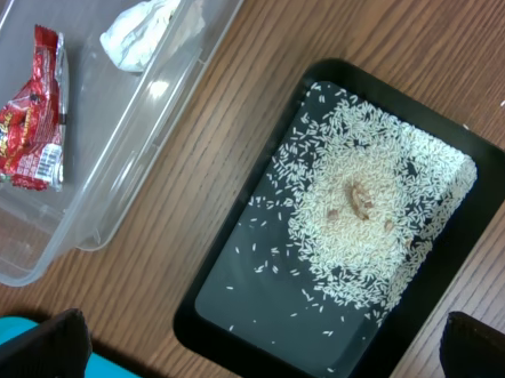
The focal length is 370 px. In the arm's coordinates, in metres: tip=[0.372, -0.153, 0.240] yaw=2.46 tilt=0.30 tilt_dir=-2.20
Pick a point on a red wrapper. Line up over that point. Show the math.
Red wrapper: at (18, 150)
Going straight down, the gripper lands at: (268, 198)
Error right in the picture ≈ -0.206 m
Error up in the picture ≈ 0.041 m
Picture right, in the arm's axes = (cos(yaw), sin(yaw)) = (cos(2.46), sin(2.46)) = (-0.777, 0.630)
Picture up, in the arm's axes = (-sin(yaw), cos(yaw)) = (-0.630, -0.777)
Move = error right × picture right + error up × picture up = -0.206 × (-0.777, 0.630) + 0.041 × (-0.630, -0.777) = (0.134, -0.162) m
Target = tip + move = (0.372, -0.153) + (0.134, -0.162) = (0.506, -0.315) m
Distance to move = √(0.134² + (-0.162)²) = 0.210 m
Lined up to begin with (within 0.02 m)? 0.210 ≥ 0.02, so no
